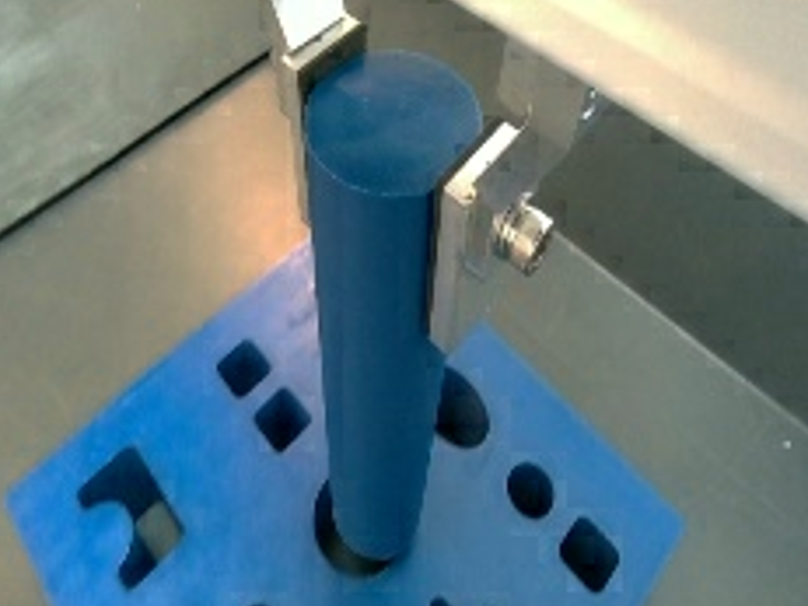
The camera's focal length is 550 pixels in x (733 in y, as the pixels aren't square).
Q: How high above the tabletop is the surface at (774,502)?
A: 0.0 in.
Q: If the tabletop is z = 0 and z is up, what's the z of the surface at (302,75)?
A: 8.5 in.
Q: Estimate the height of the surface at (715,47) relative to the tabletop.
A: 9.7 in.
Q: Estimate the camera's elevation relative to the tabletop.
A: 11.2 in.
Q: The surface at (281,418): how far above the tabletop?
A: 1.3 in.
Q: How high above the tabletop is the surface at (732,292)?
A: 1.5 in.
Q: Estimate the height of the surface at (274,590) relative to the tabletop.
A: 2.0 in.
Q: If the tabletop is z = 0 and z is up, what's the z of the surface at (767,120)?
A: 9.6 in.
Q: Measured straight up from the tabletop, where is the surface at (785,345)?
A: 1.2 in.
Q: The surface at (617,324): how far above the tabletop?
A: 0.0 in.
